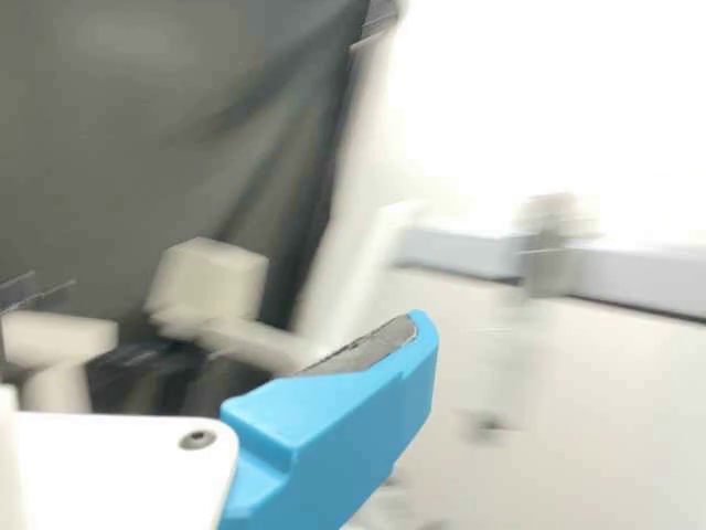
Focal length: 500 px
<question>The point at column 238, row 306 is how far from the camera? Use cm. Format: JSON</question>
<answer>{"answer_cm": 48.4}</answer>
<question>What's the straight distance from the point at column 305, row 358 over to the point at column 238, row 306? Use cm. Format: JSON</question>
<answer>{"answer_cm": 9.1}</answer>
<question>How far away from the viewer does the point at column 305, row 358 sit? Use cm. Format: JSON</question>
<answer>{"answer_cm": 44.3}</answer>
